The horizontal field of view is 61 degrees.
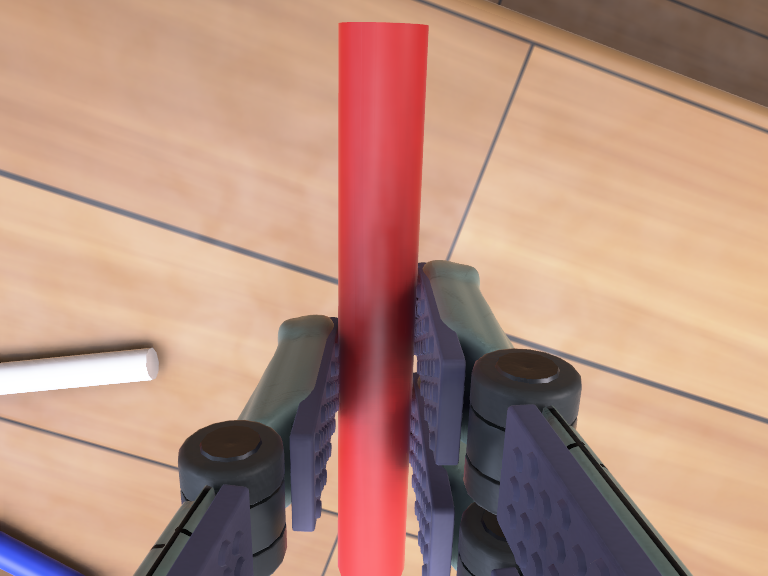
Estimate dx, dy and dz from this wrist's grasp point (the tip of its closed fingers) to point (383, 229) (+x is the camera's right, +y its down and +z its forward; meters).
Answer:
(0.002, -0.032, -0.009)

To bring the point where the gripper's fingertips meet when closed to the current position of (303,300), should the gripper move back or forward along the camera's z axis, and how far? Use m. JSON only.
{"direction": "forward", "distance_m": 0.186}

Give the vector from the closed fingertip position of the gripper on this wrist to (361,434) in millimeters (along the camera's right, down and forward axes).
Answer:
(-3, 10, 6)

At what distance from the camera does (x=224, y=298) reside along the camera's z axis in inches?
12.41

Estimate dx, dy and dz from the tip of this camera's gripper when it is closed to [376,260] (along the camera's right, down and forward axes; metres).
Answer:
(0.000, -0.026, -0.007)

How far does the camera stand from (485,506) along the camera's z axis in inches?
3.56

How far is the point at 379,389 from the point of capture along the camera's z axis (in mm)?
131

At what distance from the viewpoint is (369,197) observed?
118 mm

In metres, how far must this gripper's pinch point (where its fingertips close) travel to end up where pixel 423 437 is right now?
0.01

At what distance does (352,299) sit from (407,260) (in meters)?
0.01

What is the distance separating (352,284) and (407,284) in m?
0.01

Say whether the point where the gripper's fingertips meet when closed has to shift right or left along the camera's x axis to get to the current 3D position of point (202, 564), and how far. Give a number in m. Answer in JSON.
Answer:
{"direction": "left", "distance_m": 0.019}

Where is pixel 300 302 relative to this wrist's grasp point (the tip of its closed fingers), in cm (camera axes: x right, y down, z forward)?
(-3.9, -1.4, 18.7)

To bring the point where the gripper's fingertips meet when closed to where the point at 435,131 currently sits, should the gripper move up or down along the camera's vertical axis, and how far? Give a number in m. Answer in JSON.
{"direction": "up", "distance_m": 0.090}

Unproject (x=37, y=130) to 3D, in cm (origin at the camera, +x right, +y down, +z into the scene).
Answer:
(-15.4, -7.0, 28.8)

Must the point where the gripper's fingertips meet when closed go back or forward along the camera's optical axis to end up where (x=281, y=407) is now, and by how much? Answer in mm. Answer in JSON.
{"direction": "back", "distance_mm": 25}

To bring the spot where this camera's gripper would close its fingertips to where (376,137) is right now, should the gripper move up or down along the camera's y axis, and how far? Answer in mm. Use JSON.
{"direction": "up", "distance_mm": 47}

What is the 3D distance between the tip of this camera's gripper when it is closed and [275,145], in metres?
0.19

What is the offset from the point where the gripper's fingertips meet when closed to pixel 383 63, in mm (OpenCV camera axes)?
(2, -59, -19)

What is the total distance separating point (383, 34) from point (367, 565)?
11.1 centimetres
